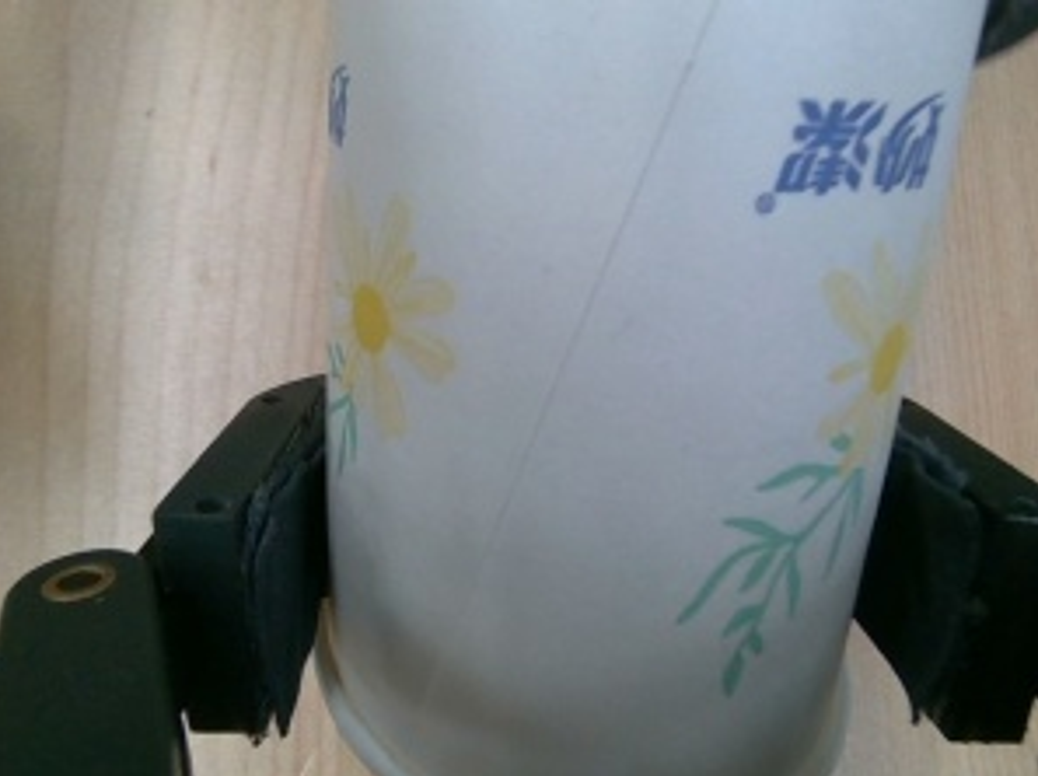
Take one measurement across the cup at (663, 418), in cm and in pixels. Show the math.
Actual size ≈ 5.5 cm
Endpoints: (326, 414), (892, 421)
Apparent size = sqrt((892 - 326)^2 + (421 - 414)^2) = 566 px
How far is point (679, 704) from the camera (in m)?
0.071
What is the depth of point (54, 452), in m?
0.145
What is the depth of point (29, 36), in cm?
15.8
